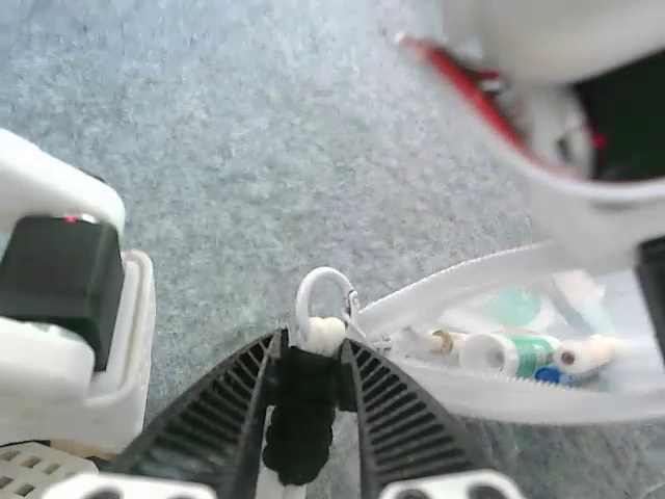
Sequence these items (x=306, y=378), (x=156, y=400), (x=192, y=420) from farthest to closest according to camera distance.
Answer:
(x=156, y=400), (x=306, y=378), (x=192, y=420)

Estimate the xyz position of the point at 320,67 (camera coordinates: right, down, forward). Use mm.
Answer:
(-17, -147, 378)

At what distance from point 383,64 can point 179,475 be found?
387mm

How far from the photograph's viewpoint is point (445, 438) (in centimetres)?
8.5

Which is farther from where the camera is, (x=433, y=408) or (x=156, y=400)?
(x=156, y=400)

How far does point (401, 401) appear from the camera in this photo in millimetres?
97

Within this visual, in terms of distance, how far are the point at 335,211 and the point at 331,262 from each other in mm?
39

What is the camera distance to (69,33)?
32.4 cm

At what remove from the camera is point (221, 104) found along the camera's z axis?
0.327m

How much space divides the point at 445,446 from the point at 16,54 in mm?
356

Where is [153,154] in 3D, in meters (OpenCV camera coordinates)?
(-0.116, -0.059, 0.288)

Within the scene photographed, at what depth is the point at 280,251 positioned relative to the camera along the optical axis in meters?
0.278

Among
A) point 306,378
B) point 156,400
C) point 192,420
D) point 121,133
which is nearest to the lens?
point 192,420

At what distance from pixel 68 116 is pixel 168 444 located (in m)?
0.270

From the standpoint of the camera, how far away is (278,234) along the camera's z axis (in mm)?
283

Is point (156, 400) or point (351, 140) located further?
point (351, 140)

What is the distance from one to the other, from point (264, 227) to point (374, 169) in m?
0.096

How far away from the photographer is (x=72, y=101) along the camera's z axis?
29.3 centimetres

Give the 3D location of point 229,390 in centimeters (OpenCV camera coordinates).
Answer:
(-2.4, 3.0, 10.0)

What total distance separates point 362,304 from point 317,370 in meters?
0.154

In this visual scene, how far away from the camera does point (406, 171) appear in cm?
34.2

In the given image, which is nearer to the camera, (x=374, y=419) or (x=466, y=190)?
(x=374, y=419)

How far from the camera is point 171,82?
324 millimetres
